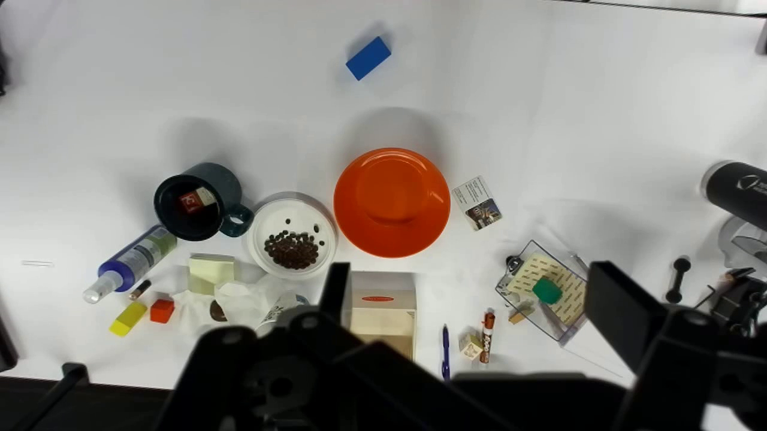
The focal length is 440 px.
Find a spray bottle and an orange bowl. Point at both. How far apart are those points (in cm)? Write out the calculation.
Spray bottle: at (141, 258), depth ≈ 65.4 cm
Orange bowl: at (392, 202), depth ≈ 70.3 cm
Gap across the image ≈ 38.4 cm
Depth gap = 70.3 − 65.4 = 4.9 cm
Distance = √(gap across the image² + depth gap²) = √(38.4² + 4.9²) = 38.7 cm
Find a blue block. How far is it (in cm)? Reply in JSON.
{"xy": [368, 57], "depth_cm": 59.1}
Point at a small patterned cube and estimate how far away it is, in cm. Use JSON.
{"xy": [471, 345], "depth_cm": 79.2}
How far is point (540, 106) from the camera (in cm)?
63.4
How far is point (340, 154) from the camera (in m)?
0.68
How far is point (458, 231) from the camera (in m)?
0.72
